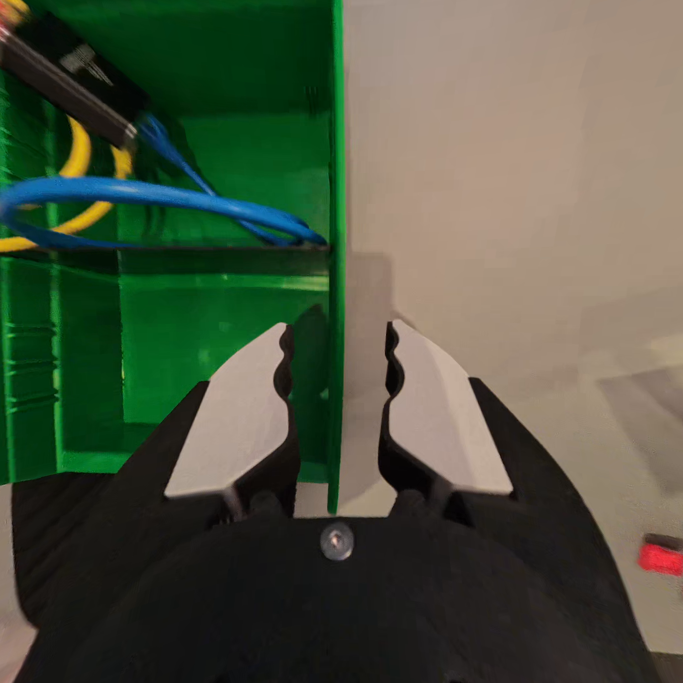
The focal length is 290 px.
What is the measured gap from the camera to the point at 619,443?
24.8 centimetres

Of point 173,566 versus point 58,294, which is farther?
point 58,294

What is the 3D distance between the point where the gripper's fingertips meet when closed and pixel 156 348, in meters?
0.19

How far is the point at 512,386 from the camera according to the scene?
23.2 cm

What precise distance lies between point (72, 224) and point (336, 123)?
0.18m

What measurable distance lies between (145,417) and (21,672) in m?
0.25

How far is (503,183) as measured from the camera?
227 millimetres

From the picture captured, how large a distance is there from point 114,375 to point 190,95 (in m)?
0.23

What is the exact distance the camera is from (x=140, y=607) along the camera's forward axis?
4.3 centimetres

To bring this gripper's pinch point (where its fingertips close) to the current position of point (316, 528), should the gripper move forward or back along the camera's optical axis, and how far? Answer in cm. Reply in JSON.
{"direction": "back", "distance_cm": 9.3}

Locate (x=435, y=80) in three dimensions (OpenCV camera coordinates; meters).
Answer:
(0.075, -0.208, 0.228)

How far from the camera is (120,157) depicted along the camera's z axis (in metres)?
0.22

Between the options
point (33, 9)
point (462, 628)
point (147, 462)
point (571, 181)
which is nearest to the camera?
point (462, 628)

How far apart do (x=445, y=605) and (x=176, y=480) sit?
0.188ft

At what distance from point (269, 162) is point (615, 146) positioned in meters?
0.27

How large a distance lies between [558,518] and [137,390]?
0.29 meters

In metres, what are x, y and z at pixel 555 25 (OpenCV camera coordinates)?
(0.164, -0.243, 0.221)

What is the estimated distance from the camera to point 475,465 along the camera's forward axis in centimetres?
6.7

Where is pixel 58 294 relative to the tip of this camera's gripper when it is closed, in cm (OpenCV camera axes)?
(-19.5, -2.6, 5.3)

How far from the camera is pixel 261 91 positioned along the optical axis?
21.4cm

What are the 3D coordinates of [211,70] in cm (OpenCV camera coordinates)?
(-9.0, -18.8, 19.9)

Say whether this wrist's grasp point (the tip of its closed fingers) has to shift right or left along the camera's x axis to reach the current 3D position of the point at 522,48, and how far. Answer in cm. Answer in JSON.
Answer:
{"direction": "right", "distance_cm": 14.2}

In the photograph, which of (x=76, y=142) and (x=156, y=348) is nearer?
(x=76, y=142)

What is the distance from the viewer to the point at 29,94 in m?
0.18

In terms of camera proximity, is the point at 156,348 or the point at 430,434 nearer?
the point at 430,434

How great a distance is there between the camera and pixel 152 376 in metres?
0.25

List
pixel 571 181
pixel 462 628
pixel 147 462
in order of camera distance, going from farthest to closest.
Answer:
pixel 571 181 > pixel 147 462 > pixel 462 628
